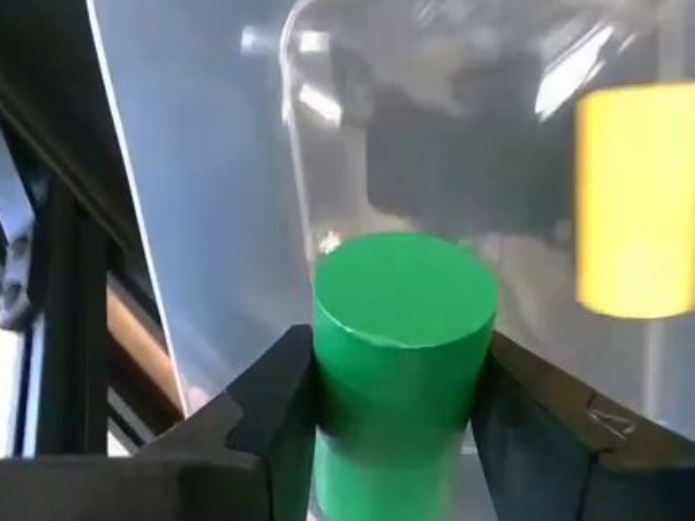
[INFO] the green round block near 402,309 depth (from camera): 7.8 cm
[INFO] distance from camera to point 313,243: 19.9 cm
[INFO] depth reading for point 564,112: 16.4 cm
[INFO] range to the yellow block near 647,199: 13.2 cm
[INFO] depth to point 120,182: 21.3 cm
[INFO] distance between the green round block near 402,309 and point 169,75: 15.7 cm
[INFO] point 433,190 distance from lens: 18.2 cm
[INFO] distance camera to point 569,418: 6.7 cm
